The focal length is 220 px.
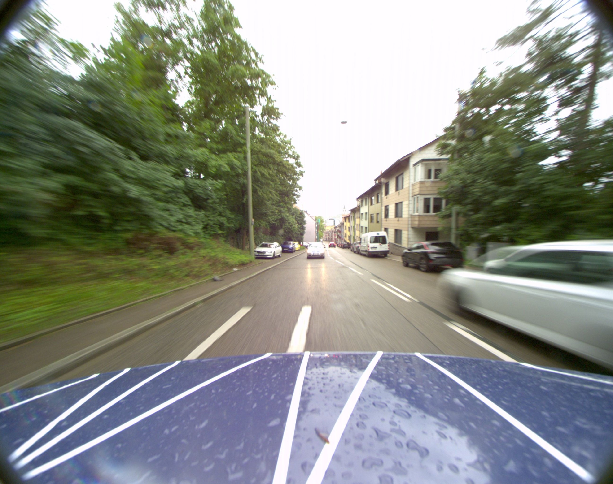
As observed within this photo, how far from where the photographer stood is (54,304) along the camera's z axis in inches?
181

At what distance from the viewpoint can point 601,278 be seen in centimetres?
227

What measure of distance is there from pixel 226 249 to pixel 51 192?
9.32 meters

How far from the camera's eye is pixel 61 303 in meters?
4.72

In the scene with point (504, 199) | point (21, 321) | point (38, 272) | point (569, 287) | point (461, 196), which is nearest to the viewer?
point (569, 287)

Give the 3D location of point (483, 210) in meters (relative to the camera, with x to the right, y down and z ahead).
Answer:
(9.18, -1.78, 11.27)

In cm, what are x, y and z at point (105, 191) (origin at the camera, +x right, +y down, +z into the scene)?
(-583, -153, 621)

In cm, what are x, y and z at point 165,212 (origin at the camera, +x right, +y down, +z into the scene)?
(-627, -142, 950)

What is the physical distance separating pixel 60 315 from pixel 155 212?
5167mm

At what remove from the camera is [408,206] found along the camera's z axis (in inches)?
753

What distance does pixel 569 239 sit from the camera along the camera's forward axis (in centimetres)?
812

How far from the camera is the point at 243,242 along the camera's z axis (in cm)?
1919

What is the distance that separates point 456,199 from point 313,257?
12.3 m

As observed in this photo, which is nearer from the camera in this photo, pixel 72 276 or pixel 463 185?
pixel 72 276

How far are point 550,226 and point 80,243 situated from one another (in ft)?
53.7

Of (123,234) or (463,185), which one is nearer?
(123,234)

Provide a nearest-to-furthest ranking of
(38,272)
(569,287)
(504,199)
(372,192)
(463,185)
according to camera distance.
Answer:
(569,287)
(38,272)
(504,199)
(463,185)
(372,192)

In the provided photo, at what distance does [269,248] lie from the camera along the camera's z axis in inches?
758

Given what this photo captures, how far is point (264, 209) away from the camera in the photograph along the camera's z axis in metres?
17.5

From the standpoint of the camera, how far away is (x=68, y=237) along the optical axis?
6.10m

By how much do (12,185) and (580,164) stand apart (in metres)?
18.7

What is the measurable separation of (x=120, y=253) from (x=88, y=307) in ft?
9.32
